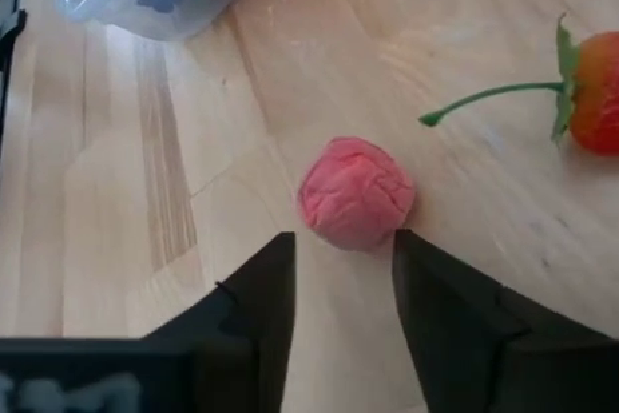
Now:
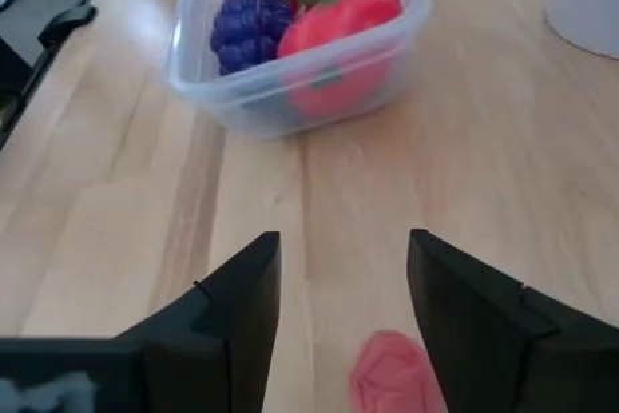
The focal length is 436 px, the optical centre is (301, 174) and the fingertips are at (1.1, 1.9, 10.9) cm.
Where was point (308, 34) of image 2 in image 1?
out of view
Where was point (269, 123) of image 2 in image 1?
[192, 17]
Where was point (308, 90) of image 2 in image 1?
out of view
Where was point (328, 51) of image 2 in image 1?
out of view
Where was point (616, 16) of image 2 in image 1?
out of view
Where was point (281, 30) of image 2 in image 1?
out of view
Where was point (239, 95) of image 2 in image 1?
out of view
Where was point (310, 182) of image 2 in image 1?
[247, 48]
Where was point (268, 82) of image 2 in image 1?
out of view
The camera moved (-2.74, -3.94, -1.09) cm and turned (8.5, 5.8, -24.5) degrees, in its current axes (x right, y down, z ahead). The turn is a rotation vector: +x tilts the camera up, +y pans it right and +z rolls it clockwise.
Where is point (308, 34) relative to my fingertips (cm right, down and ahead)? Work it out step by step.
Same point in image 1: out of view, so can't triangulate
Depth by eye: about 19.2 cm
Right of the camera = (x - centre x) * depth / focal length = (308 - 301) * 19.2 / 436 = 0.3 cm
Down from the camera = (y - centre y) * depth / focal length = (34 - 174) * 19.2 / 436 = -6.2 cm
Offset = (right, down, depth) - fingertips = (0.3, -6.2, 19.2) - (1.1, 1.9, 10.9) = (-0.8, -8.1, 8.3) cm
Is that point where the fingertips would close? no
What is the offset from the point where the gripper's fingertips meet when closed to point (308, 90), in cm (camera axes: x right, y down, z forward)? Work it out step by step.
Same point in image 1: out of view, so can't triangulate
Depth by eye: about 19.2 cm
Right of the camera = (x - centre x) * depth / focal length = (308 - 301) * 19.2 / 436 = 0.3 cm
Down from the camera = (y - centre y) * depth / focal length = (90 - 174) * 19.2 / 436 = -3.7 cm
Offset = (right, down, depth) - fingertips = (0.3, -3.7, 19.2) - (1.1, 1.9, 10.9) = (-0.8, -5.6, 8.3) cm
Is that point where the fingertips would close? no
